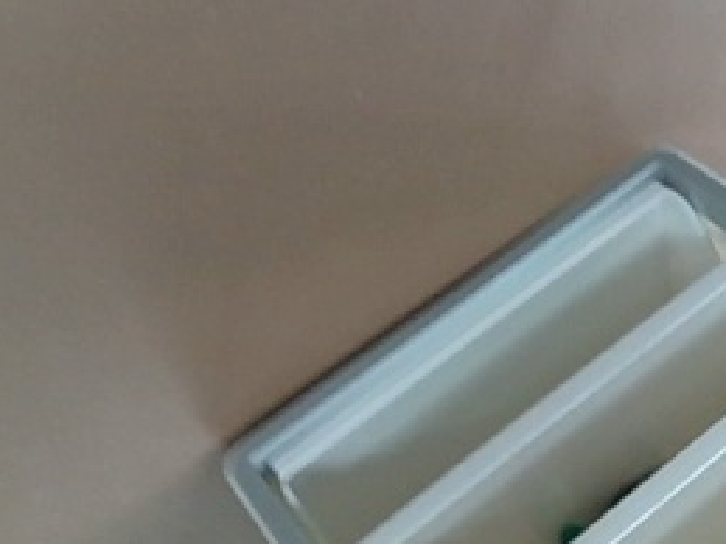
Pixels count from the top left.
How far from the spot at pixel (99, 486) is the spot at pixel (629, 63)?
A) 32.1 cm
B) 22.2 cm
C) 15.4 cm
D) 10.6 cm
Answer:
A
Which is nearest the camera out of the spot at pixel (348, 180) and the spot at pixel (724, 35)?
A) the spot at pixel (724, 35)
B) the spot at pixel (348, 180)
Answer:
B
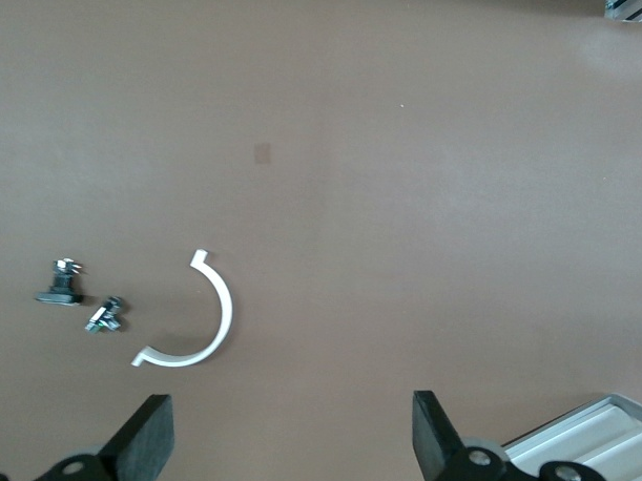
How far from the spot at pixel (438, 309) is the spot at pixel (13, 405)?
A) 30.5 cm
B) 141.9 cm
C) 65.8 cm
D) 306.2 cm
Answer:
C
